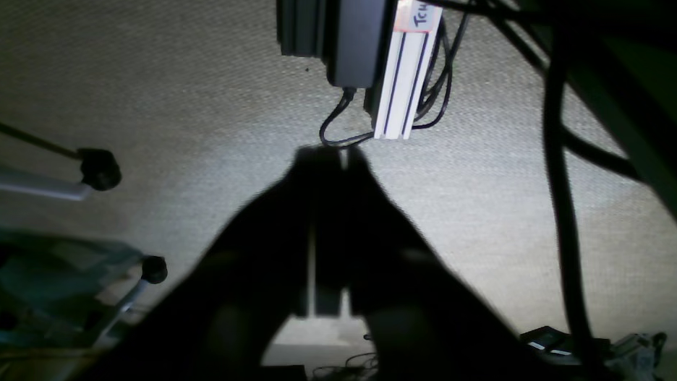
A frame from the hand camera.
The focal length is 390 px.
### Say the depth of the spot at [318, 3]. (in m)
about 0.524 m

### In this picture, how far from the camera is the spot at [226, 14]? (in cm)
about 56.5 cm

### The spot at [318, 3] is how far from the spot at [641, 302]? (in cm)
about 144.5 cm

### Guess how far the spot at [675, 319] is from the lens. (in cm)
about 141.3 cm

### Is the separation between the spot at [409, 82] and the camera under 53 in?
yep

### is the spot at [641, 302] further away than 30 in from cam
yep

